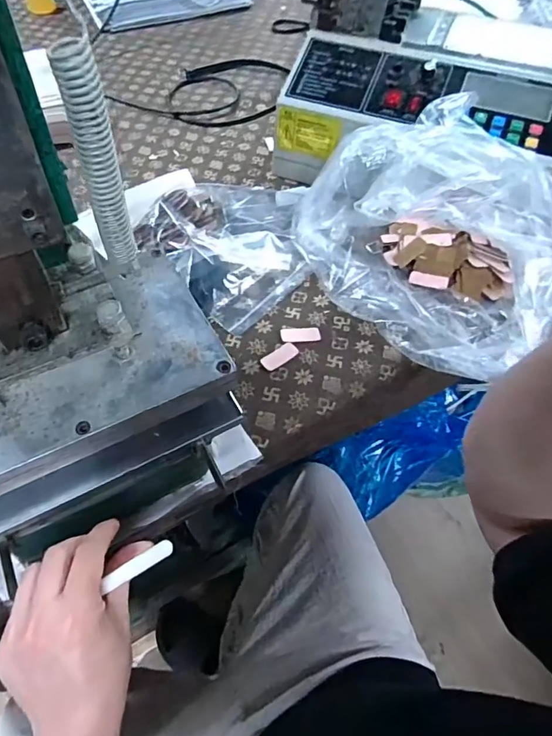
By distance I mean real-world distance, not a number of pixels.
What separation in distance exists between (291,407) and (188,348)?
6.87 inches

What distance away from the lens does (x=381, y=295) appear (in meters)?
0.63

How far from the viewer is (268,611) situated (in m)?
0.63

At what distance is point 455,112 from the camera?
57.1 cm

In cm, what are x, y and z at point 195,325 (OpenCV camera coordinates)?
(-7.8, -4.1, 43.0)

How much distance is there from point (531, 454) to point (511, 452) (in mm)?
16

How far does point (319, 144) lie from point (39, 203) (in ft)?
1.80

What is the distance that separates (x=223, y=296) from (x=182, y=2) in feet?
2.85

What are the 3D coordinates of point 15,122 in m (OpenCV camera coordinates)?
(-0.134, -0.126, 0.217)

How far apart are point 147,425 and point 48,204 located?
209mm

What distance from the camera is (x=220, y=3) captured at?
3.448ft

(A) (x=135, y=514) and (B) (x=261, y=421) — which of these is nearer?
(A) (x=135, y=514)

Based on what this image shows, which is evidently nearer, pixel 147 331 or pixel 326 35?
pixel 147 331

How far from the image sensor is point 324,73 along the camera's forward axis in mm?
667

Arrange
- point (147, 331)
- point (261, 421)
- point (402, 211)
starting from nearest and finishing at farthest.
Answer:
point (147, 331)
point (261, 421)
point (402, 211)

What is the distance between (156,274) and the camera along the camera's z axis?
0.46 metres

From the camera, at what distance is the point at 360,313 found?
62.8 centimetres

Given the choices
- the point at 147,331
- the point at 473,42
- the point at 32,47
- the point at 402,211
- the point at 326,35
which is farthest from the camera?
the point at 32,47

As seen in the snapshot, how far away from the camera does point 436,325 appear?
23.76 inches

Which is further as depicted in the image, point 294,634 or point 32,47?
point 32,47

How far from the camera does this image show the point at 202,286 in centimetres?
60.4

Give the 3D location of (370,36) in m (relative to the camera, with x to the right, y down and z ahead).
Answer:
(0.141, -0.502, 0.679)

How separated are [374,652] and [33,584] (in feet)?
1.37
